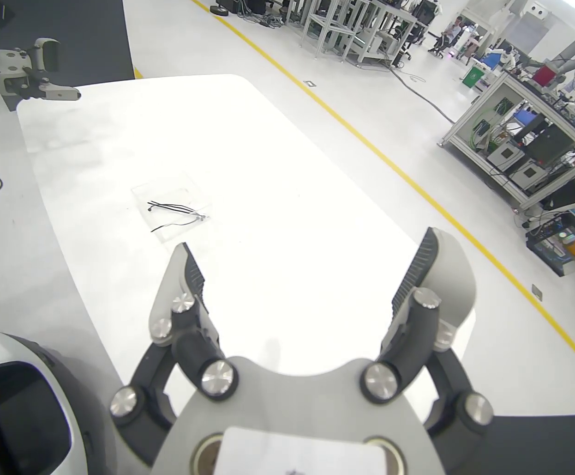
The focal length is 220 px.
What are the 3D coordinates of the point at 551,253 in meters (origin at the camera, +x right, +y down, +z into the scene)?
(2.751, 0.181, 1.990)

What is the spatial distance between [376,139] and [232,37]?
7.617ft

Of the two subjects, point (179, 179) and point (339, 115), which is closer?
point (179, 179)

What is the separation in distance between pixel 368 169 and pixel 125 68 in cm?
204.1

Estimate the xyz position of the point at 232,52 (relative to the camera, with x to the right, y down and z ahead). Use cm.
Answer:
(-62.1, -215.9, 242.8)

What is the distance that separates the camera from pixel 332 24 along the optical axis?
302.1 centimetres

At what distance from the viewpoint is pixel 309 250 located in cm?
45.3

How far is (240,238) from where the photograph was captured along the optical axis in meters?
0.425

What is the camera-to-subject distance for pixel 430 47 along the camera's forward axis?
480.4 centimetres

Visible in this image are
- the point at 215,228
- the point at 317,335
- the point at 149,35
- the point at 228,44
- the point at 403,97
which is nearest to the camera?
the point at 317,335

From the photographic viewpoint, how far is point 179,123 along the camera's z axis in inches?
21.57

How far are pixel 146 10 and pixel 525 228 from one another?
5336mm

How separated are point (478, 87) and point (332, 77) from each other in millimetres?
4025

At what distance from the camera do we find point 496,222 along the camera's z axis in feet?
6.939

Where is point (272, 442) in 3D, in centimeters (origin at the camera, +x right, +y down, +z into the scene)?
(-0.3, 4.4, 4.6)

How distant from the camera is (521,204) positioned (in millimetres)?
2339

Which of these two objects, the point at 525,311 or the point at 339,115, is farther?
the point at 339,115

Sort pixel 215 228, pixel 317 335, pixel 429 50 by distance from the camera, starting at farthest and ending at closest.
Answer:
pixel 429 50 → pixel 215 228 → pixel 317 335

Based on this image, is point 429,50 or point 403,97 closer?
point 403,97

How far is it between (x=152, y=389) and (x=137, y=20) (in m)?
3.783

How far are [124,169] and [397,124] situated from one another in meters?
3.083

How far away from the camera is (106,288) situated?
1.044 feet

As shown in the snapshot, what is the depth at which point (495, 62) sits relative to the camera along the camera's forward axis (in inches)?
153.11
